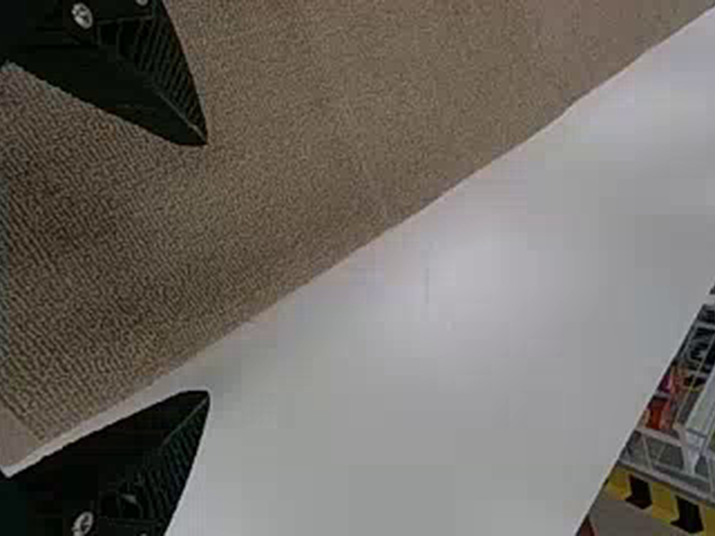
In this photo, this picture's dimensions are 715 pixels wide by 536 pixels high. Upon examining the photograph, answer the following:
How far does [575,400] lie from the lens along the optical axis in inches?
18.57

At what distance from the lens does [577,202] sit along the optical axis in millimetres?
422

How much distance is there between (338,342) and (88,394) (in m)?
0.13

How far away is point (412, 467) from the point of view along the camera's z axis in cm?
34.0

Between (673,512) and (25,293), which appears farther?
(673,512)

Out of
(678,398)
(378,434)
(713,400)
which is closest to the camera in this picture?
(378,434)

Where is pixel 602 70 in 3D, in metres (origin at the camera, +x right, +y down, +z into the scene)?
(0.213, -0.173, 0.402)

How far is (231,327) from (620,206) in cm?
41.4

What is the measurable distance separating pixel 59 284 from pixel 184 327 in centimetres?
5.1

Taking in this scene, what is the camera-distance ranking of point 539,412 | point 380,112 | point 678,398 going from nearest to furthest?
point 380,112, point 539,412, point 678,398

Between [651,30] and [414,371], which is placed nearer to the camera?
[414,371]

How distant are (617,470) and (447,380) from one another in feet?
7.15

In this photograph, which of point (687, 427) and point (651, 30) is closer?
point (651, 30)

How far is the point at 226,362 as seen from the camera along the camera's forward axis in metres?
0.25

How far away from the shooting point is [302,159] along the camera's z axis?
25.1 centimetres

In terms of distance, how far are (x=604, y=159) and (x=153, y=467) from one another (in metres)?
0.45

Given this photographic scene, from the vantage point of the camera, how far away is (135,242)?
0.693 feet

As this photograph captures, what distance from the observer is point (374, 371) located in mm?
307

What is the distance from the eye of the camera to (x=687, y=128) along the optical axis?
549 millimetres

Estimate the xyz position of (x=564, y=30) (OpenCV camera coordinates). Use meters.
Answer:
(0.163, -0.189, 0.368)

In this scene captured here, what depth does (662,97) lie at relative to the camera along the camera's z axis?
50.0 centimetres

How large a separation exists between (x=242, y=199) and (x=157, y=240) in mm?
42

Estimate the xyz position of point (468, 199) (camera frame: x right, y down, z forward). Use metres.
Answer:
(0.078, -0.048, 0.337)
